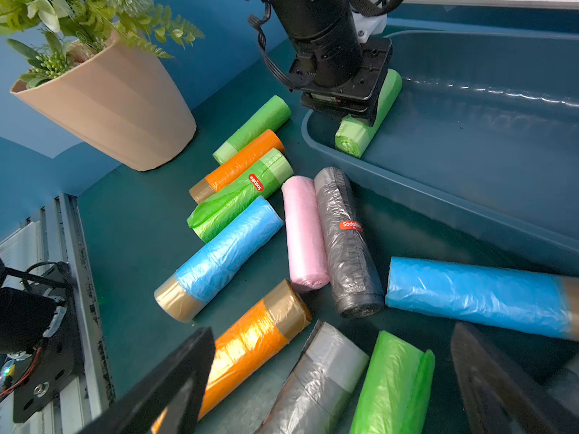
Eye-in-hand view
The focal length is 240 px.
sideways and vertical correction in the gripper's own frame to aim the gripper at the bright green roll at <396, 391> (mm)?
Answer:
You'd move 48 millimeters to the right and 97 millimeters down.
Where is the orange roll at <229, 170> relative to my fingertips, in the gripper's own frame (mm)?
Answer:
The hand-frame displacement from the fingertips to the orange roll at <229, 170> is 144 millimeters to the left, 28 millimeters down and 284 millimeters forward.
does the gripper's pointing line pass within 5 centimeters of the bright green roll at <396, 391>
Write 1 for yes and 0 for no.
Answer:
0
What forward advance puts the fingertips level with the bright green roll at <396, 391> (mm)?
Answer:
Looks like 39 millimeters.
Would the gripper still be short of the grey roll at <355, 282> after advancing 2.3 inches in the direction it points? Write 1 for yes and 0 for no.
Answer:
1
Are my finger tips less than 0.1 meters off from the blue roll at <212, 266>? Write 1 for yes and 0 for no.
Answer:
0
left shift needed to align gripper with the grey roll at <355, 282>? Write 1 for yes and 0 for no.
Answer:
0
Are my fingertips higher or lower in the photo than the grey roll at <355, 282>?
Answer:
The fingertips are lower in the photo.
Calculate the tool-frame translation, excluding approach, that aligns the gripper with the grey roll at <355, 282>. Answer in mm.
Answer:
The sideways and vertical offset from the gripper's axis to the grey roll at <355, 282> is 24 millimeters to the right and 64 millimeters down.
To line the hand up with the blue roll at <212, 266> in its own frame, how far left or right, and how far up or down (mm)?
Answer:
Aligning the claw with the blue roll at <212, 266> in the gripper's own frame takes 130 millimeters to the left and 90 millimeters down.
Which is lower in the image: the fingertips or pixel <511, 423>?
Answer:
Pixel <511, 423> is lower in the image.
